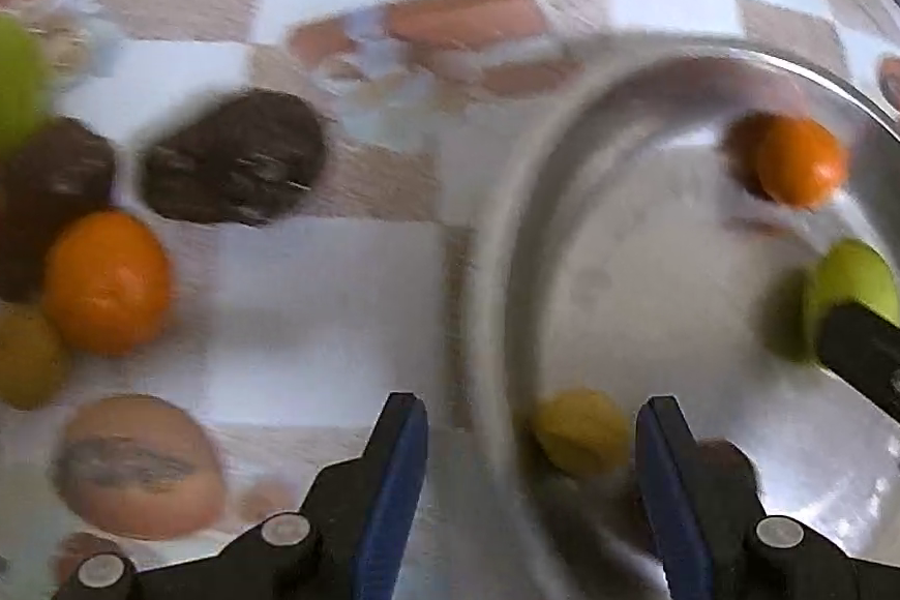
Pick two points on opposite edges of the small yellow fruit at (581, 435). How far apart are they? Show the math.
True size ≈ 2.4 cm
Edges: (581, 389), (581, 476)
Size in pixels = 476 - 389 = 87 px
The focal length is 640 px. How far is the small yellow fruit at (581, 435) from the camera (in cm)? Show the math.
Distance = focal length × true size / size in pixels = 640 × 2.4 / 87 = 17.7 cm
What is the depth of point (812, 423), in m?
0.21
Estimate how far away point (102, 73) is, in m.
0.17
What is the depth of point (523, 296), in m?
0.18
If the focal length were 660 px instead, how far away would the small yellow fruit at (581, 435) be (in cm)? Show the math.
Distance = focal length × true size / size in pixels = 660 × 2.4 / 87 = 18.2 cm
